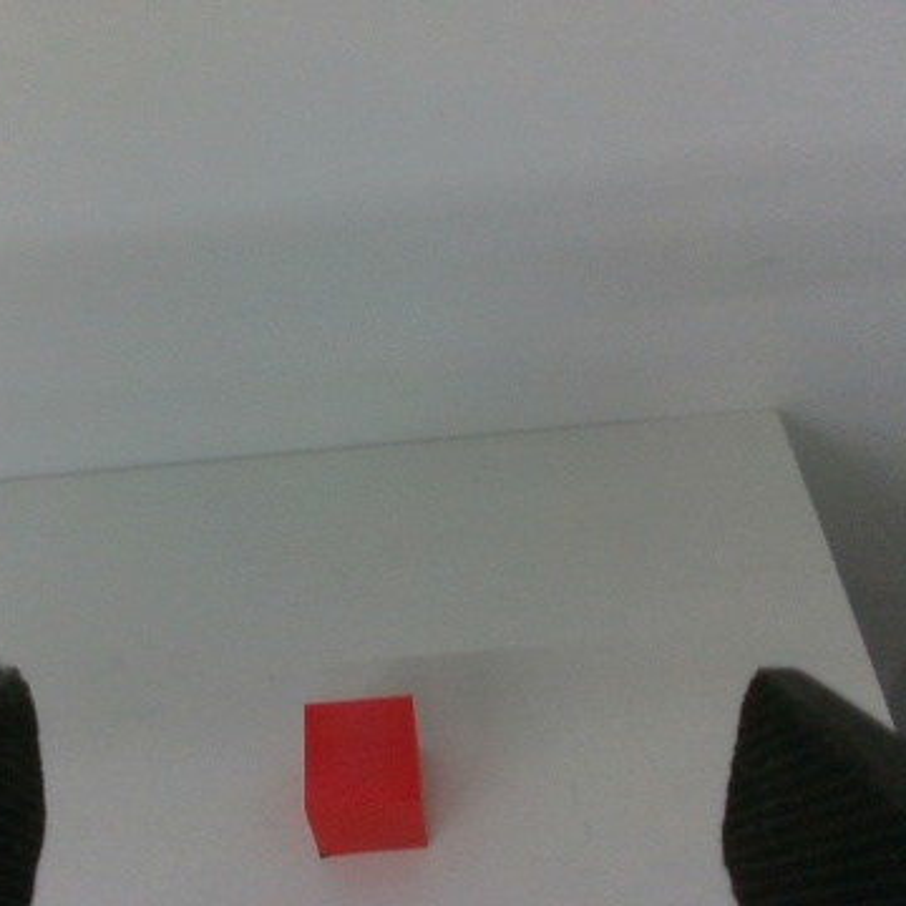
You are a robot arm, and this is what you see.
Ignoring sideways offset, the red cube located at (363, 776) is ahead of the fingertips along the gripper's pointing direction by 31.6 centimetres.
